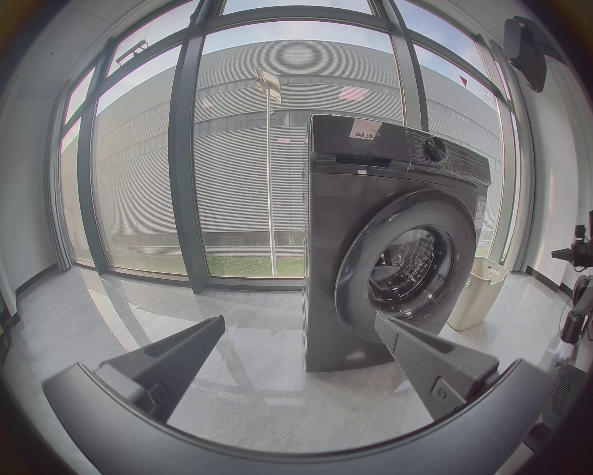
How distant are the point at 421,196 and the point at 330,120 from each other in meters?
0.267

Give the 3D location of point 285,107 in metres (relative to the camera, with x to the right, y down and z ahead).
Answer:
(-0.063, -0.758, 0.786)

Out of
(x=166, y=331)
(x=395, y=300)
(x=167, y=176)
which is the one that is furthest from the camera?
(x=167, y=176)

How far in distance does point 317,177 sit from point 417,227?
0.909ft

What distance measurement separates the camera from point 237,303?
0.946m

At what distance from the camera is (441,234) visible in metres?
0.347

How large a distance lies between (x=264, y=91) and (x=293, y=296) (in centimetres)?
131.4

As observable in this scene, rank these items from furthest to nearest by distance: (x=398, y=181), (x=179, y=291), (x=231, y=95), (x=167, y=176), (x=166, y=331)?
(x=179, y=291)
(x=167, y=176)
(x=231, y=95)
(x=166, y=331)
(x=398, y=181)

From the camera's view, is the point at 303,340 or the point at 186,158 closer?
the point at 303,340

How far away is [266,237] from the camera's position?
3.391ft

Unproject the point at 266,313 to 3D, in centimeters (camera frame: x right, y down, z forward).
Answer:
(-17.6, 44.9, 87.3)

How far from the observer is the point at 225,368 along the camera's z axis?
0.527 meters

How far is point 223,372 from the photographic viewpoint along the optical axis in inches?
19.94

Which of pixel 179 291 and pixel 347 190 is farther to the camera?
pixel 179 291

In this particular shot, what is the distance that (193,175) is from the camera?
90.6cm

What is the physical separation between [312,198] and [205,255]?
1052mm

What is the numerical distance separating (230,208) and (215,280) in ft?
1.807

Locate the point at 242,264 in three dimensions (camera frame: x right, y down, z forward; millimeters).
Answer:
(-382, 195, 1096)

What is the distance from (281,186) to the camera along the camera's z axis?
93.7cm

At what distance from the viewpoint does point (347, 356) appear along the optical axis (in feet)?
1.566

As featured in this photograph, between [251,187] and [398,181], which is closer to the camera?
[398,181]

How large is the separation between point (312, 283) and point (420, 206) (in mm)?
323

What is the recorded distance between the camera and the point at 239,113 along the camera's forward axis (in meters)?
0.795
